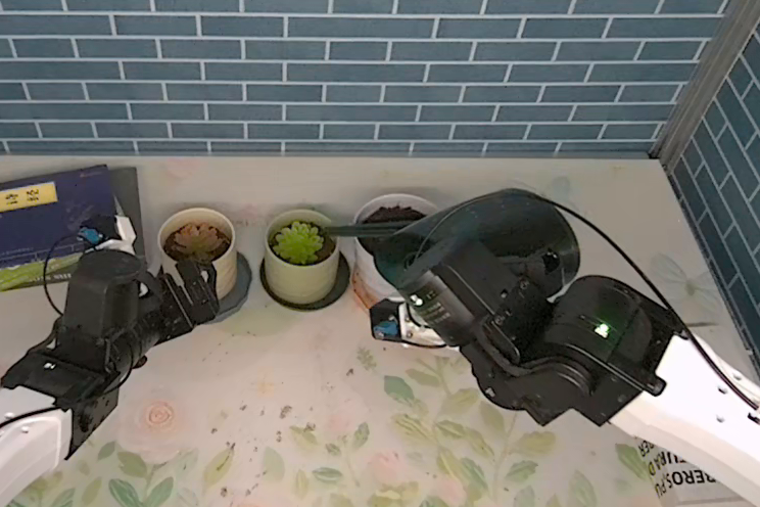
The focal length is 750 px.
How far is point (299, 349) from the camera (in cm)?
101.3
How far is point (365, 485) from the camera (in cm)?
89.3
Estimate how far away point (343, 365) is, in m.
0.994
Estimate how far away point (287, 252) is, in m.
1.006
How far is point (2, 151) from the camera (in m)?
1.271
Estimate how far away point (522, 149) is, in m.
1.271
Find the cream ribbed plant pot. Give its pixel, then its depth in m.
(226, 269), 1.005 m
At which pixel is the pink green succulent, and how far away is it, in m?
(201, 241), 1.013 m
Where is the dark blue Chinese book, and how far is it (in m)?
(36, 217), 1.053 m
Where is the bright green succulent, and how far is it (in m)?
(299, 241), 1.003 m
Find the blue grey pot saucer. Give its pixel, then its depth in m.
(232, 303), 1.043 m
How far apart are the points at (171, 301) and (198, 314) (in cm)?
3.6
